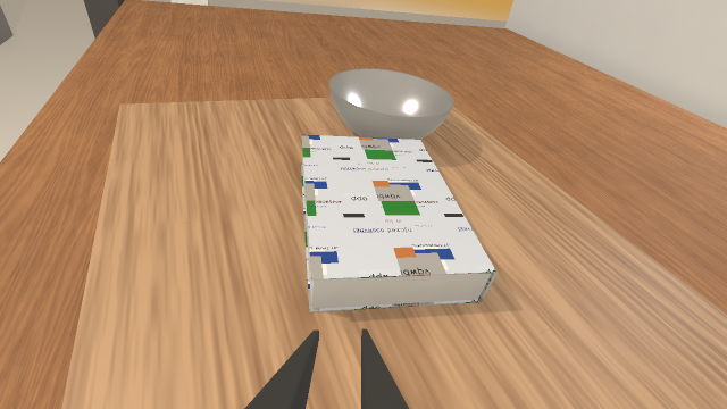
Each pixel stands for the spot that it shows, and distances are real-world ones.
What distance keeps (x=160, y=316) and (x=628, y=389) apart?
0.284 metres

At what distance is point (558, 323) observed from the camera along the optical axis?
0.828 ft

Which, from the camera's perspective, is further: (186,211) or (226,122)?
(226,122)

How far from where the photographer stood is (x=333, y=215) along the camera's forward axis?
0.260m

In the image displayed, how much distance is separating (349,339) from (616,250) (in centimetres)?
25.9

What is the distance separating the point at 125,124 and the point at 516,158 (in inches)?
17.21

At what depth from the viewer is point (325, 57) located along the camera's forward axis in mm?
655

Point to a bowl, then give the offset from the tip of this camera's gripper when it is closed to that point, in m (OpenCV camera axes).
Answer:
[389,100], offset (0.043, -0.190, 0.323)

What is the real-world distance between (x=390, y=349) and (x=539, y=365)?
3.66 inches

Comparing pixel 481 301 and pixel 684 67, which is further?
pixel 684 67

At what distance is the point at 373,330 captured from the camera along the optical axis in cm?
22.9

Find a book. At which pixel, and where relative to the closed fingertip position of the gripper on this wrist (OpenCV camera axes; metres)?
(384, 228), offset (0.024, -0.037, 0.104)

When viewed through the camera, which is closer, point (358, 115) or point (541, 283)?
point (541, 283)

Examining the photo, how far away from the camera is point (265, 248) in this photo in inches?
10.66

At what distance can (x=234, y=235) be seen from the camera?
0.277 meters

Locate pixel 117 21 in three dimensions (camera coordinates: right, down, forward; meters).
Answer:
(-0.445, -0.332, 0.660)

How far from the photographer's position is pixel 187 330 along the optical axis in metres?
0.212

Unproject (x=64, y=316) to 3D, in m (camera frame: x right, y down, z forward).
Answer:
(-0.174, 0.065, 0.212)

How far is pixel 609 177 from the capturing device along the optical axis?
437mm
